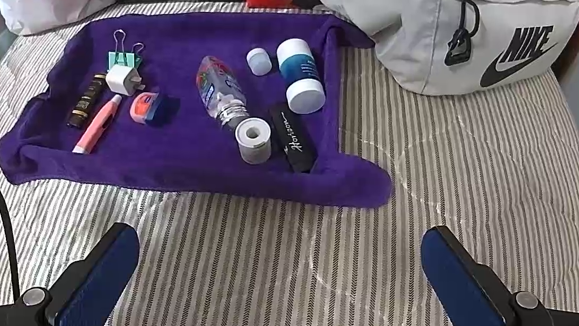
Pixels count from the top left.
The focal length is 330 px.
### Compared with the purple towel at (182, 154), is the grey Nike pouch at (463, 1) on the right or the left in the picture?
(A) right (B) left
(A) right

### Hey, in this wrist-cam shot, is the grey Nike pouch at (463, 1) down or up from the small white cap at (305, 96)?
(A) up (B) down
(A) up

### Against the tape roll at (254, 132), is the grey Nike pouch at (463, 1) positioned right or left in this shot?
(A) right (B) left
(A) right

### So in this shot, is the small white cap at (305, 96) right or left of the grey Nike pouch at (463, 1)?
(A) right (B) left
(B) left

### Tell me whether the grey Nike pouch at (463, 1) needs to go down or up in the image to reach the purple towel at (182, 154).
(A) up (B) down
(B) down

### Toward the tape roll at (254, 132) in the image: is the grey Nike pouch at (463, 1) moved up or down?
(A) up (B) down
(B) down

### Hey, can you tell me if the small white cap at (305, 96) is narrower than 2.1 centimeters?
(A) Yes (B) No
(B) No

